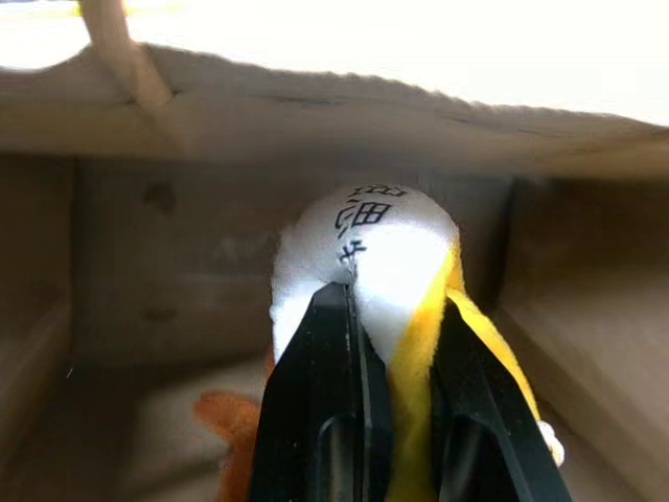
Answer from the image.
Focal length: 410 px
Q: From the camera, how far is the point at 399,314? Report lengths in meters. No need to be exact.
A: About 0.07 meters from the camera.
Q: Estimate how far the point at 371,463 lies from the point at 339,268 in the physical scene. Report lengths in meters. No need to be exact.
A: Just about 0.04 meters.
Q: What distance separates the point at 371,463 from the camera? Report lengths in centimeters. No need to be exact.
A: It's about 6 centimeters away.
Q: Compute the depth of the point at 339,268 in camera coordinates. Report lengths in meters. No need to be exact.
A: 0.08 meters from the camera.
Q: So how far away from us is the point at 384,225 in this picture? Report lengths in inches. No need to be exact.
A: The point at 384,225 sits about 3 inches away.
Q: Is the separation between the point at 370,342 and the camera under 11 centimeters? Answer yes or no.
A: Yes.
